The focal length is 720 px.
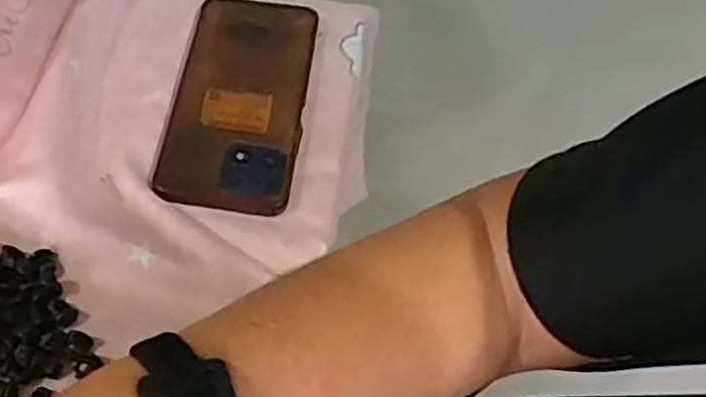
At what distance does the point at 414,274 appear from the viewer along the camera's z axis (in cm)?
31.5

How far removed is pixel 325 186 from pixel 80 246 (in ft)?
0.464

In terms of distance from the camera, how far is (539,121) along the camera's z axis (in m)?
1.730

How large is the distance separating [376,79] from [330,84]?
1170 millimetres

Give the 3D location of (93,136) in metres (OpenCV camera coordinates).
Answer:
(-0.147, -0.037, 0.398)

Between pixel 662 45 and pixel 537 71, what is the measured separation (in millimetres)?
229

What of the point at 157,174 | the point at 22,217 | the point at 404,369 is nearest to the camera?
the point at 404,369

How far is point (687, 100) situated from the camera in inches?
12.25

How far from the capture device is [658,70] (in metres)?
1.717

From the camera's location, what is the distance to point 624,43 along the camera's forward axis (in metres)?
1.647

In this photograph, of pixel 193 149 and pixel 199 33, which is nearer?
pixel 193 149

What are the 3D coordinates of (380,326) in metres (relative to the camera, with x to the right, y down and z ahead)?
(0.010, 0.053, 0.304)

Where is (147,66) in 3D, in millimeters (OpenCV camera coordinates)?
(-130, -83, 451)

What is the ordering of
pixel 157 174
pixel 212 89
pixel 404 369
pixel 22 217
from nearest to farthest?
pixel 404 369 < pixel 22 217 < pixel 157 174 < pixel 212 89

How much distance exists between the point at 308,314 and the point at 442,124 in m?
1.446

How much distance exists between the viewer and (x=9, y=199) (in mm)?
360

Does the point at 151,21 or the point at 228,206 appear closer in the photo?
the point at 228,206

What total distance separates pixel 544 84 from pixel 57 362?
1.504 metres

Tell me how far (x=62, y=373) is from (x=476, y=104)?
4.821 ft

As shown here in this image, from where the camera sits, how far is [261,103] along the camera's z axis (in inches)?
17.10

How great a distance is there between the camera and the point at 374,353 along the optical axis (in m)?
0.302

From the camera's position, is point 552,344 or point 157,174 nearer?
point 552,344

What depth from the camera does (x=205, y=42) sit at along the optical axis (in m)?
0.466
